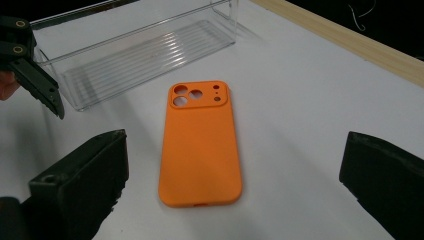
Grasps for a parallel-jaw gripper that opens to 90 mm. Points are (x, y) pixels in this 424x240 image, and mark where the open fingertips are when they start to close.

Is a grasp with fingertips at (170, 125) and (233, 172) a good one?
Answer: No

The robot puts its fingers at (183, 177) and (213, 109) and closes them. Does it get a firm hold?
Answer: No

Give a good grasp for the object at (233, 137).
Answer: [[158, 138], [241, 133]]

